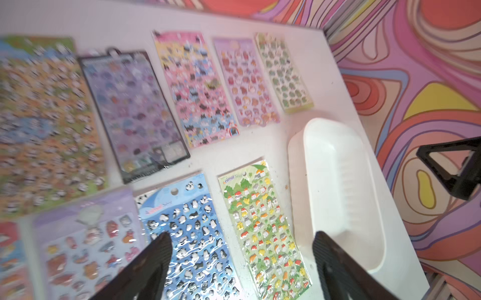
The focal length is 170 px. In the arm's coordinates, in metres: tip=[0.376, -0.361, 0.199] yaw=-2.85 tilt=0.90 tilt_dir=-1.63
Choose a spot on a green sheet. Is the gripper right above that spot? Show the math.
Green sheet: at (263, 223)
Spot straight below the gripper: (192, 225)
Error right in the picture ≈ 0.117 m
Error up in the picture ≈ 0.001 m
Picture right, in the arm's axes = (cos(yaw), sin(yaw)) = (cos(-2.85), sin(-2.85)) = (-0.958, -0.287)
Picture up, in the arm's axes = (-sin(yaw), cos(yaw)) = (0.287, -0.958)
Move = error right × picture right + error up × picture up = 0.117 × (-0.958, -0.287) + 0.001 × (0.287, -0.958) = (-0.112, -0.035) m
Target = tip + move = (0.376, -0.361) + (-0.112, -0.035) = (0.264, -0.396) m
Length of the move = √((-0.112)² + (-0.035)²) = 0.117 m
Lined up (within 0.02 m)? 0.117 ≥ 0.02, so no
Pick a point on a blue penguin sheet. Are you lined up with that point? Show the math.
Blue penguin sheet: at (193, 233)
Spot straight below the gripper: (192, 225)
Error right in the picture ≈ 0.002 m
Error up in the picture ≈ -0.009 m
Picture right, in the arm's axes = (cos(yaw), sin(yaw)) = (cos(-2.85), sin(-2.85)) = (-0.958, -0.287)
Picture up, in the arm's axes = (-sin(yaw), cos(yaw)) = (0.287, -0.958)
Move = error right × picture right + error up × picture up = 0.002 × (-0.958, -0.287) + (-0.009) × (0.287, -0.958) = (-0.004, 0.008) m
Target = tip + move = (0.376, -0.361) + (-0.004, 0.008) = (0.372, -0.353) m
Length of the move = √((-0.004)² + 0.008²) = 0.009 m
Lined up (within 0.02 m)? 0.009 < 0.02, so yes
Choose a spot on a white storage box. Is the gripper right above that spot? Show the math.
White storage box: at (338, 186)
Spot straight below the gripper: (192, 225)
Error right in the picture ≈ 0.310 m
Error up in the picture ≈ 0.070 m
Picture right, in the arm's axes = (cos(yaw), sin(yaw)) = (cos(-2.85), sin(-2.85)) = (-0.958, -0.287)
Picture up, in the arm's axes = (-sin(yaw), cos(yaw)) = (0.287, -0.958)
Move = error right × picture right + error up × picture up = 0.310 × (-0.958, -0.287) + 0.070 × (0.287, -0.958) = (-0.277, -0.156) m
Target = tip + move = (0.376, -0.361) + (-0.277, -0.156) = (0.099, -0.517) m
Length of the move = √((-0.277)² + (-0.156)²) = 0.318 m
Lined up (within 0.02 m)? 0.318 ≥ 0.02, so no
